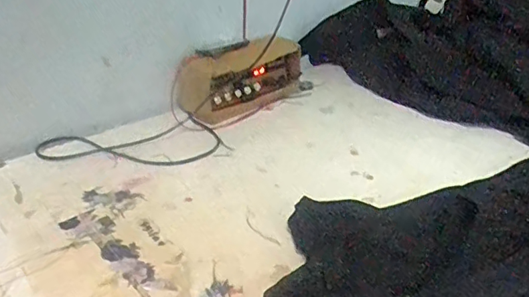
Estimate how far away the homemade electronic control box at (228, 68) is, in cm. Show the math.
Endpoints: (176, 99), (300, 62)
True span ≈ 19.0 cm
Span in pixels = √((300 − 176)² + (99 − 62)²) = 129 px
Focal length ≈ 510 px
Distance = focal length × true span / span in pixels = 510 × 19.0 / 129 = 75.1 cm
